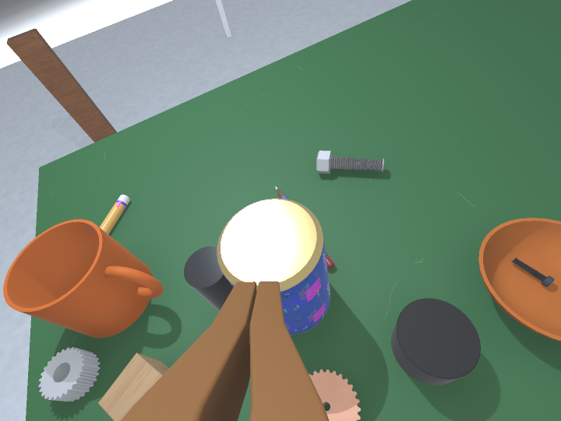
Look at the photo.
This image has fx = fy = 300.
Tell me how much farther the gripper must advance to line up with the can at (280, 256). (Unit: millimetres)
The forward distance from the fingertips along the approach axis to the can at (280, 256) is 79 mm.
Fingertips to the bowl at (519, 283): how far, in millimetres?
The bowl at (519, 283) sits 257 mm from the gripper's fingertips.
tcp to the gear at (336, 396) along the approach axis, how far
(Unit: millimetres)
The gripper's remaining advance to be level with the gear at (336, 396) is 92 mm.
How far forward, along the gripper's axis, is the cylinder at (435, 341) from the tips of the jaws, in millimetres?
To be level with the cylinder at (435, 341), the gripper must still advance 92 mm.
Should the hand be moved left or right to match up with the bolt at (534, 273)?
Relative to my fingers, the bolt at (534, 273) is on my right.
